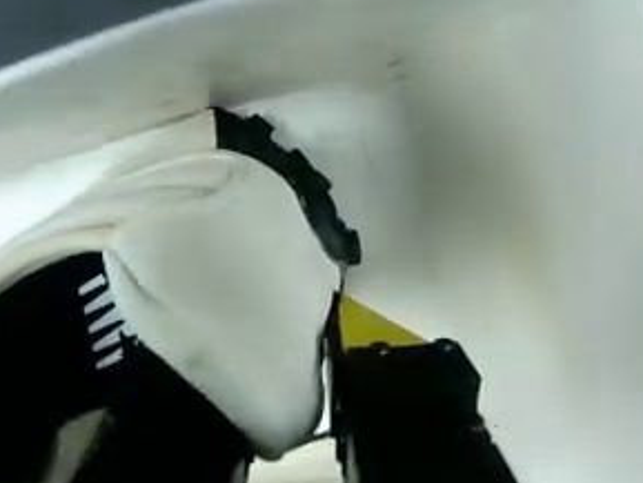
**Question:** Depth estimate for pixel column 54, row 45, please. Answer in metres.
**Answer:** 0.172

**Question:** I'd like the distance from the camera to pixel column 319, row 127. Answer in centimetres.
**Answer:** 18.0

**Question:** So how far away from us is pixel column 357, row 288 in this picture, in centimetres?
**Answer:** 19.7

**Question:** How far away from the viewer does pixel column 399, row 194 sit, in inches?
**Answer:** 7.3

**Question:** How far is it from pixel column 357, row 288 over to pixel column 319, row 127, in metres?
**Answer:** 0.068

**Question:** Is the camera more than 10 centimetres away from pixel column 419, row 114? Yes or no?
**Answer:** yes

